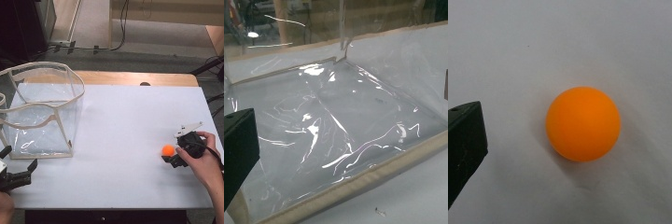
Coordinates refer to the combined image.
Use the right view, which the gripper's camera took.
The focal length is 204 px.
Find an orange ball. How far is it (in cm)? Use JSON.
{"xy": [582, 123], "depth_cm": 9.7}
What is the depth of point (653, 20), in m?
0.148
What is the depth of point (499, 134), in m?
0.130
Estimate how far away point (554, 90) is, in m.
0.137
